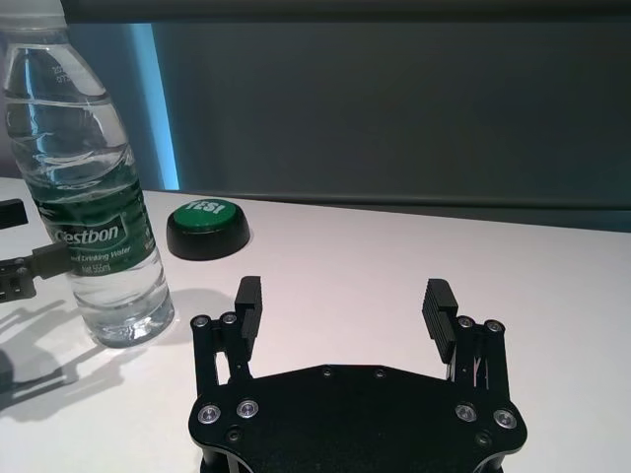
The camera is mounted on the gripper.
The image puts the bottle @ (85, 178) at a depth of 22 centimetres.
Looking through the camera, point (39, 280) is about 35 centimetres away.
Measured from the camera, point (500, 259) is 37 centimetres away.
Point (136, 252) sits 25 centimetres from the camera.
